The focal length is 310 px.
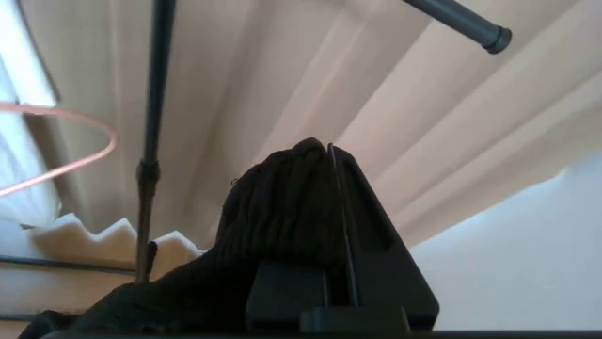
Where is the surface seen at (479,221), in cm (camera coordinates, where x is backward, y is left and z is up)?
(-99.8, -60.0, -17.6)

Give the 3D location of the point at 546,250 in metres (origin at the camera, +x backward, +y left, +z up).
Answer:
(-0.797, -0.662, -0.219)

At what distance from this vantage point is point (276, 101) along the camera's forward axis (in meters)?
0.612

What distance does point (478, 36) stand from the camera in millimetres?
300

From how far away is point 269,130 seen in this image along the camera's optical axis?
2.188ft

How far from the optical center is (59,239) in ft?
3.448

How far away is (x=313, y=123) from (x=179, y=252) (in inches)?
33.04

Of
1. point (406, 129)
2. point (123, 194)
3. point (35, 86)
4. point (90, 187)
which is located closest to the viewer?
point (35, 86)

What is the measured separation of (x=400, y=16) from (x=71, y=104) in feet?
2.093

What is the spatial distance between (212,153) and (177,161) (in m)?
0.098

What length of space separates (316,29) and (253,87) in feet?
0.583

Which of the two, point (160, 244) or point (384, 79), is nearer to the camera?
point (384, 79)

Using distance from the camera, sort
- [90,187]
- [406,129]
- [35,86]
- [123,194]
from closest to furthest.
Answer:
[35,86], [406,129], [90,187], [123,194]

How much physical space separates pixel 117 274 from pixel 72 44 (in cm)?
82.8

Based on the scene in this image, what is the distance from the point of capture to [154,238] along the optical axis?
3.827 feet

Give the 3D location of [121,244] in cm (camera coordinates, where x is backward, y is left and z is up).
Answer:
(-112.4, 65.4, -28.2)

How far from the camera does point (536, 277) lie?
803mm

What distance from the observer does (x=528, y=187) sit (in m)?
0.874

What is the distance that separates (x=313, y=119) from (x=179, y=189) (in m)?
0.523

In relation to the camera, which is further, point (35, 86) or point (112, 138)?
point (112, 138)

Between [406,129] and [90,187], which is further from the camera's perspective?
[90,187]

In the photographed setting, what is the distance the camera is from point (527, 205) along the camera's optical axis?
2.854 ft

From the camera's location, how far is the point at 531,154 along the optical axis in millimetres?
792
